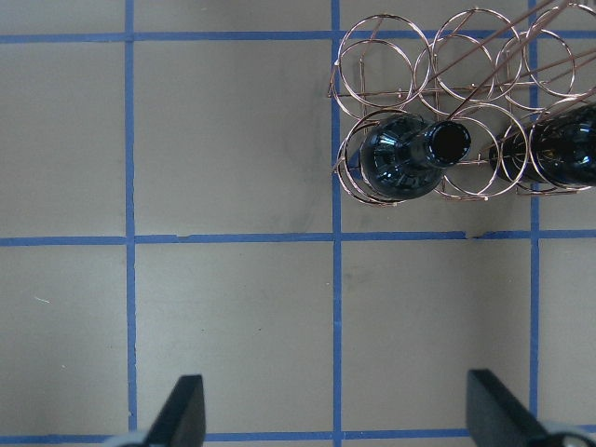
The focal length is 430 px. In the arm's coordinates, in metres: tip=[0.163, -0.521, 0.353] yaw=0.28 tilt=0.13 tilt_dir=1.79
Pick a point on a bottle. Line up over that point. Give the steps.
Bottle: at (406, 153)
Going straight down, the gripper lands at: (309, 283)
Error right in the picture: about 0.068 m
Error up in the picture: about 0.115 m
Picture right, in the arm's axes = (cos(yaw), sin(yaw)) = (cos(0.28), sin(0.28)) = (0.961, 0.276)
Picture up, in the arm's axes = (-sin(yaw), cos(yaw)) = (-0.276, 0.961)
Move = error right * picture right + error up * picture up = 0.068 * (0.961, 0.276) + 0.115 * (-0.276, 0.961) = (0.034, 0.129) m
Goal = tip + move = (0.163, -0.521) + (0.034, 0.129) = (0.197, -0.392) m
Distance to move = sqrt(0.034^2 + 0.129^2) = 0.133 m
Lined up already (within 0.02 m)? 0.133 >= 0.02, so no
